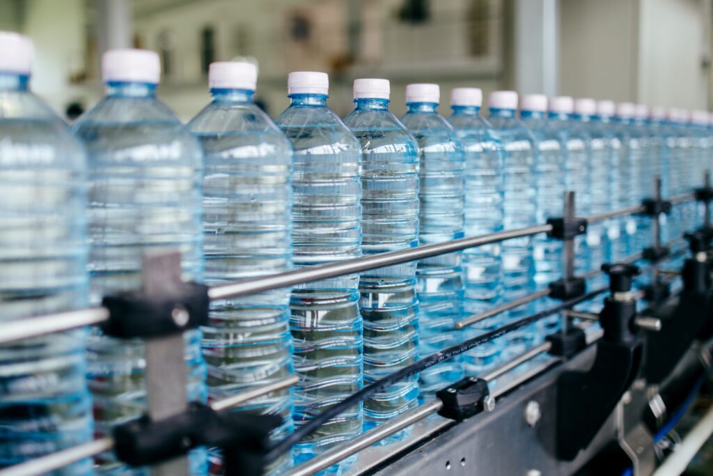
- I want to know how far the black cable near (416, 369) is from the spot at (92, 364).
a. 34.4 cm b. 22.8 cm c. 9.9 cm d. 15.0 cm
- b.
- Estimate depth: the white bottle cap near (130, 65).
a. 170.0 cm b. 99.7 cm c. 58.5 cm
- c.
- How long would a straight line from the white bottle cap near (130, 65) to the clear plastic bottle near (324, 245) be?
a. 25.4 cm b. 53.6 cm c. 113.4 cm
- a.
- how far away is the black clamp fitting near (604, 370) from the spot at (105, 132)
a. 26.9 cm b. 99.6 cm c. 51.8 cm
- c.
- Is the black clamp fitting near (604, 370) or the black cable near (416, 369) the nearer one?
a. the black cable b. the black clamp fitting
- a.
